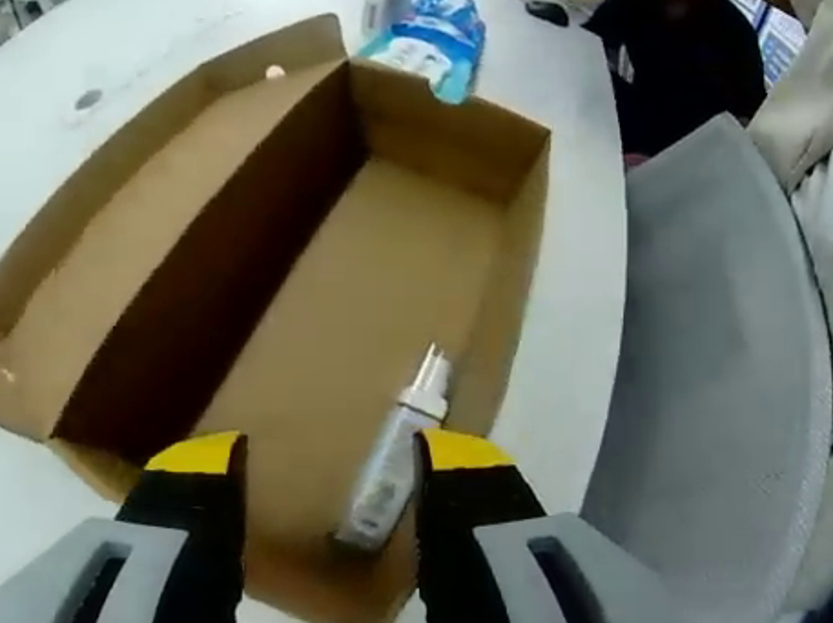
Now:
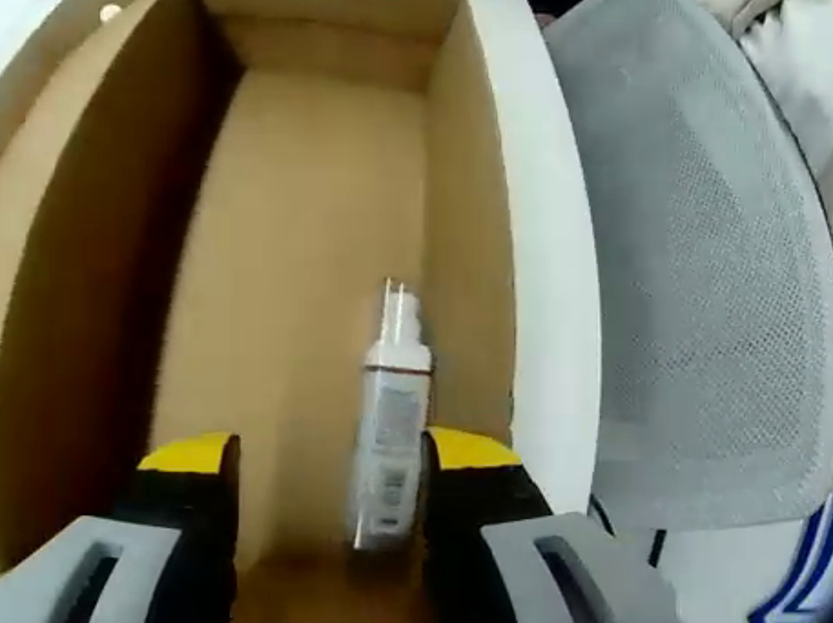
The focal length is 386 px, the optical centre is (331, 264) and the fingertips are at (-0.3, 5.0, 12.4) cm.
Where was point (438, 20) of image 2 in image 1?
[527, 152]
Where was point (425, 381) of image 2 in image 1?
[436, 425]
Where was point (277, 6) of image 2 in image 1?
[405, 112]
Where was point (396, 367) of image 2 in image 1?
[418, 408]
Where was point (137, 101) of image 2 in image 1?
[284, 158]
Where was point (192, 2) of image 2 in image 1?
[342, 91]
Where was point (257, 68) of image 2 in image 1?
[379, 154]
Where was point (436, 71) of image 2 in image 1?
[517, 193]
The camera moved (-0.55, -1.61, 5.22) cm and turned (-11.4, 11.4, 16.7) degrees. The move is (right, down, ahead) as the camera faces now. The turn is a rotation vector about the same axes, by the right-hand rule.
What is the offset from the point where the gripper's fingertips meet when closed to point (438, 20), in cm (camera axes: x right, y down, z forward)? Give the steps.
Match in image 1: (527, 152)
Lens distortion: too large to triangulate
Depth by eye ≈ 18.0 cm
Right of the camera ≈ 6.0 cm
Down from the camera ≈ -13.7 cm
Offset = (right, down, depth) - fingertips = (6.0, -13.7, 18.0) - (-0.3, 5.0, 12.4) = (6.3, -18.7, 5.6) cm
Between the fingers? no
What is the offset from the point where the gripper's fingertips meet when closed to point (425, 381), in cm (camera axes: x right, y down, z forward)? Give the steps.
Match in image 1: (436, 425)
Lens distortion: too large to triangulate
Depth by eye ≈ 15.1 cm
Right of the camera ≈ 3.9 cm
Down from the camera ≈ 4.9 cm
Offset = (right, down, depth) - fingertips = (3.9, 4.9, 15.1) - (-0.3, 5.0, 12.4) = (4.2, -0.1, 2.7) cm
Between the fingers? no
